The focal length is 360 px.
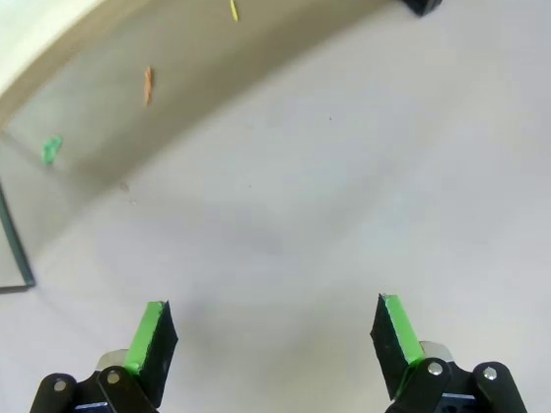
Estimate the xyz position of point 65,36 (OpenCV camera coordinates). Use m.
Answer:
(-0.073, -0.060, 0.100)

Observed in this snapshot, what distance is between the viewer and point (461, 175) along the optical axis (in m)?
0.234

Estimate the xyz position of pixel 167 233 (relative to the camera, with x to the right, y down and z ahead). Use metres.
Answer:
(-0.079, 0.019, 0.252)

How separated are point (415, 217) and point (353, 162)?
0.058 metres

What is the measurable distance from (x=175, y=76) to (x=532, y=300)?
330 mm

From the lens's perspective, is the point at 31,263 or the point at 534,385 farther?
the point at 31,263

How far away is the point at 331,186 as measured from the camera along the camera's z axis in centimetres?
24.3

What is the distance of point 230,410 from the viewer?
0.770 feet

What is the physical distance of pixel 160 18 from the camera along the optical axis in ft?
0.892

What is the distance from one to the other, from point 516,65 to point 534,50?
0.106 ft

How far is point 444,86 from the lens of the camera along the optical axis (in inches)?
9.48

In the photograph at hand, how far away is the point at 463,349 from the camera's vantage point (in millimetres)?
222

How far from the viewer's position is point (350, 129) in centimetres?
24.5

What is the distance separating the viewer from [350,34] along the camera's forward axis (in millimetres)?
252

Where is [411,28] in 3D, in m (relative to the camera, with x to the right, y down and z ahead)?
(0.109, -0.142, 0.247)

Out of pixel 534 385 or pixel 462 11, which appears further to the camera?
pixel 462 11

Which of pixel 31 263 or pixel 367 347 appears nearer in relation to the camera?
pixel 367 347

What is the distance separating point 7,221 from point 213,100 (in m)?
0.226

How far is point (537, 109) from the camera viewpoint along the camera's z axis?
0.231m

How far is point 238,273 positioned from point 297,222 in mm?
54
